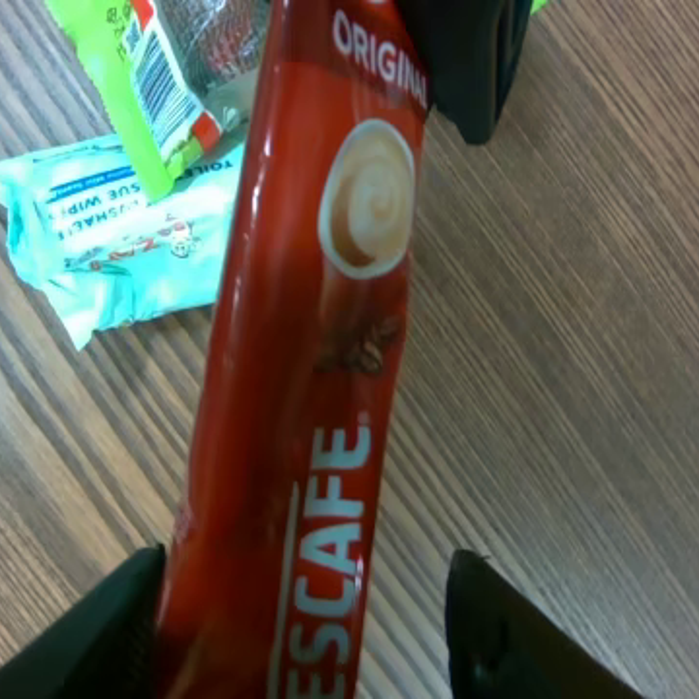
Looking at this frame, how far are the fingertips from the teal packet @ (121,255)?
(1) 6.3 cm
(2) 28.5 cm
(3) 13.3 cm

(3)

